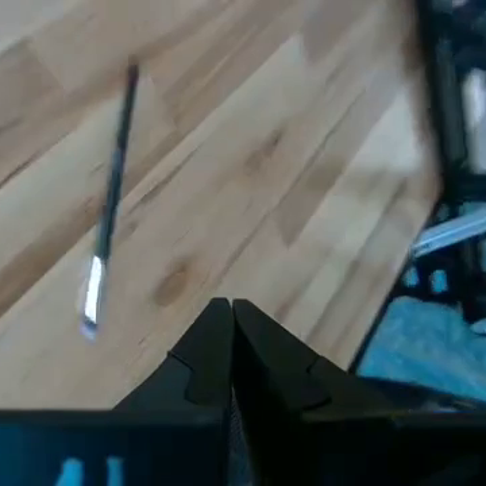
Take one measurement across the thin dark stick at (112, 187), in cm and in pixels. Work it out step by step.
Real span ≈ 14.4 cm
Opposite edges: (87, 334), (134, 64)
Span in the image = √((134 − 87)² + (334 − 64)²) = 274 px
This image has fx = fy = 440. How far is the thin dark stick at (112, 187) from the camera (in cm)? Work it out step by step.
Depth = focal length × real span / span in the image = 440 × 14.4 / 274 = 23.1 cm
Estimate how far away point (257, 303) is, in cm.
33.2
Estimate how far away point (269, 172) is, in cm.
32.0
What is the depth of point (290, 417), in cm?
6.2
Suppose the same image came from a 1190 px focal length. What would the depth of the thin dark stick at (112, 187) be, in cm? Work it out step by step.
Depth = focal length × real span / span in the image = 1190 × 14.4 / 274 = 62.5 cm
